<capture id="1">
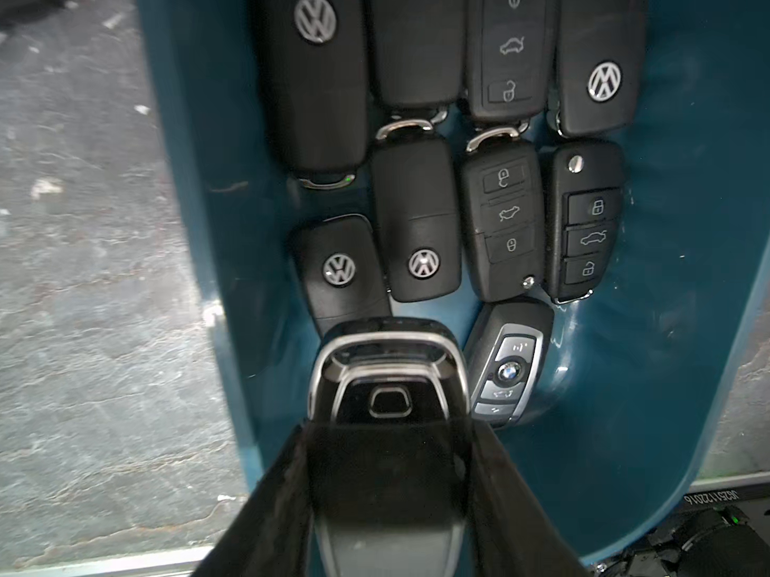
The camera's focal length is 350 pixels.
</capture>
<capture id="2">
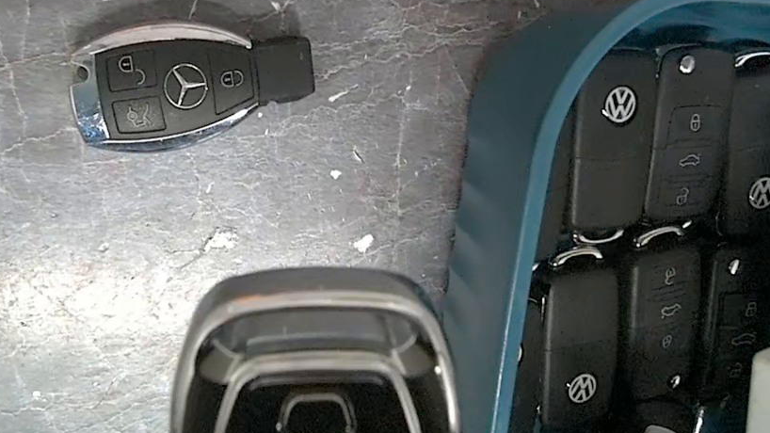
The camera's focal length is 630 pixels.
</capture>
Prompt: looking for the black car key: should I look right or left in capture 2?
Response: Right.

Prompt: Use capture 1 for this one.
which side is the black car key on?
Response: Right.

